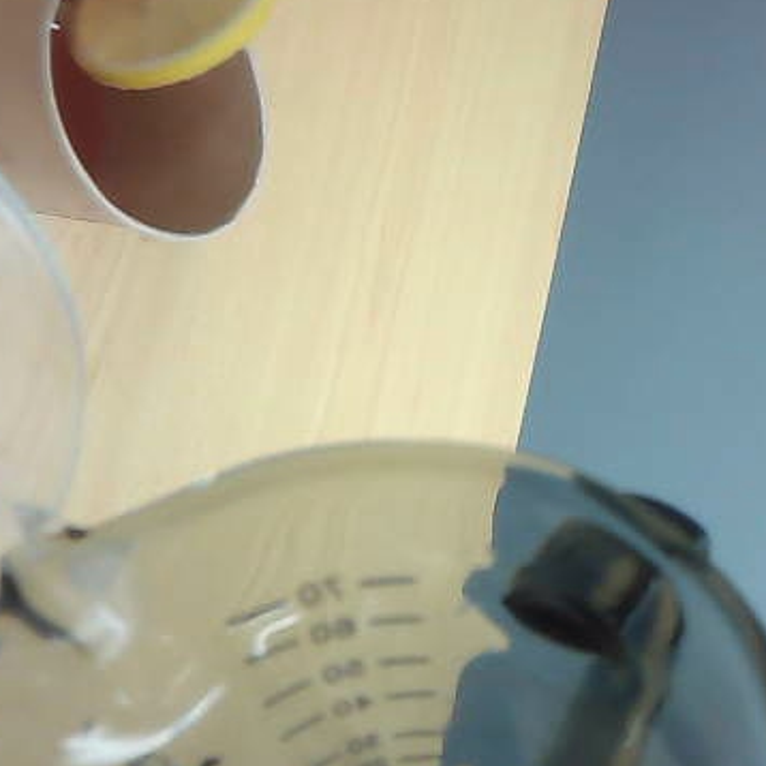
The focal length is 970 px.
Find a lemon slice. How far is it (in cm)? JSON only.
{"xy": [157, 20], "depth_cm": 25.8}
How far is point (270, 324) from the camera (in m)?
0.441
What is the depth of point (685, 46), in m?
0.693
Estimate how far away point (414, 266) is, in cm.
53.7
